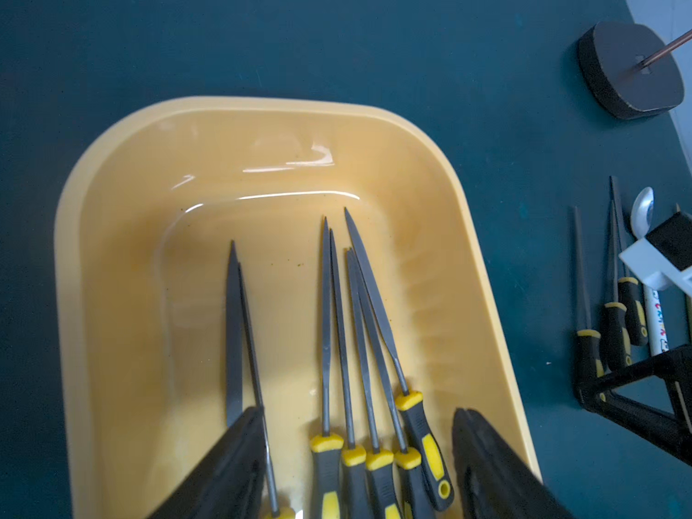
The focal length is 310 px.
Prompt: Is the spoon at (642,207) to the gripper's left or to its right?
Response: right

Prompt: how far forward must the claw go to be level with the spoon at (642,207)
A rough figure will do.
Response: 25 cm

